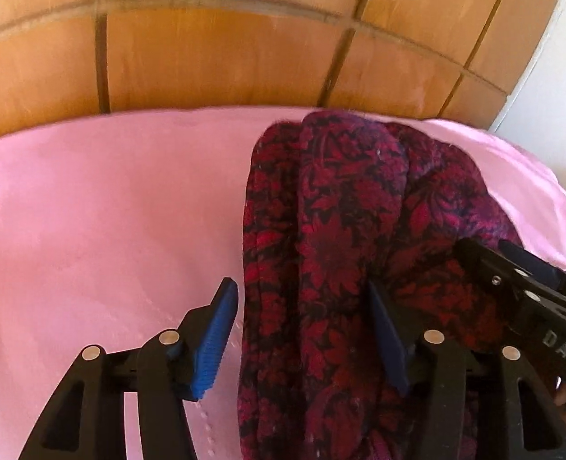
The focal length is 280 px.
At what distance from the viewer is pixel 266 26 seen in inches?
13.15

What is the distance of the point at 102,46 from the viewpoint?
10.21 inches

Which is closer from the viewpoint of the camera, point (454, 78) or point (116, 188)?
point (116, 188)

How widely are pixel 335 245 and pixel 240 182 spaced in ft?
0.554

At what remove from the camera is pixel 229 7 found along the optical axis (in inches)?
11.48

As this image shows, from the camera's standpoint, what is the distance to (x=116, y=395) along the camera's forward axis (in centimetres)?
5.8

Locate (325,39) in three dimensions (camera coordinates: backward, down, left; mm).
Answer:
(-381, -315, -66)

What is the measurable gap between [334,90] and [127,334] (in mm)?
506

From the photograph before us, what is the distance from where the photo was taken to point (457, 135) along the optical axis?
1.814ft

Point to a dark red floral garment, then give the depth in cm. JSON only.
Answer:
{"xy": [337, 230], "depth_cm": 9.2}

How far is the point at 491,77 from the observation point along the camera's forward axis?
21.79 inches

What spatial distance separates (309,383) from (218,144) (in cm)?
25.7

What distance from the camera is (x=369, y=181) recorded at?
0.338 feet

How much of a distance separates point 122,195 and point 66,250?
2.68 inches

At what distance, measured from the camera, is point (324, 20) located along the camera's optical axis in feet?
1.147

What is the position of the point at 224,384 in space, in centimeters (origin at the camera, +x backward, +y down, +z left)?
(-13.8, 8.7, 3.4)

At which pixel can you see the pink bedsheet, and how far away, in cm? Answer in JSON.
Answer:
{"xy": [75, 230], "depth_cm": 17.2}

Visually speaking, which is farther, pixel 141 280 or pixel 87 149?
pixel 87 149

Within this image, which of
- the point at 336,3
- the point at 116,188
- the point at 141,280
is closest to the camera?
the point at 141,280
